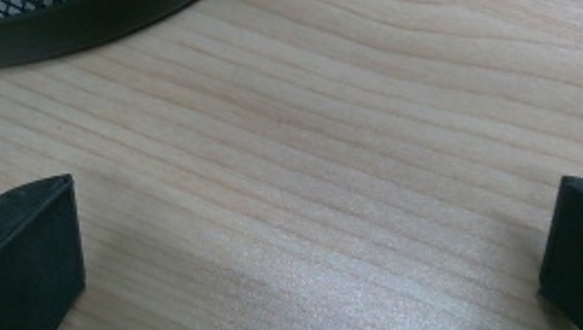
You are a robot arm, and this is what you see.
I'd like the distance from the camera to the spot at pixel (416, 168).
12.0 cm.

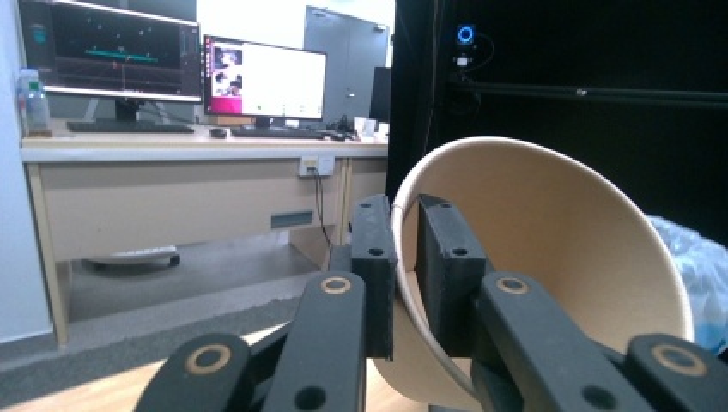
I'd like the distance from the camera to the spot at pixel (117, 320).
148.4 cm.

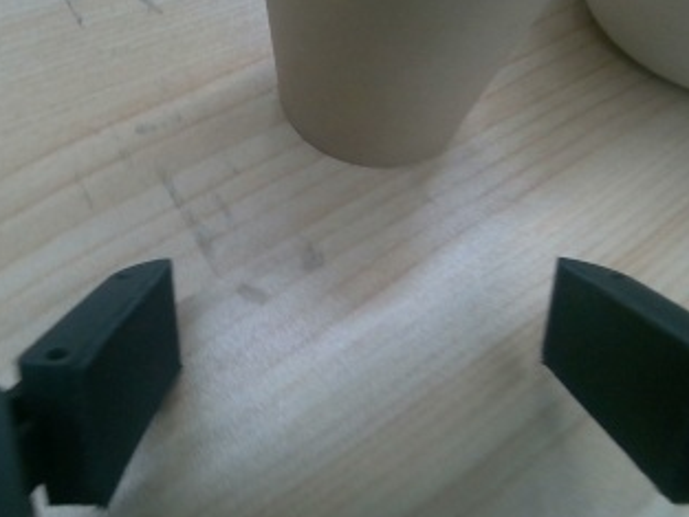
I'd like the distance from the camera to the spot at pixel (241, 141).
13.0 cm.

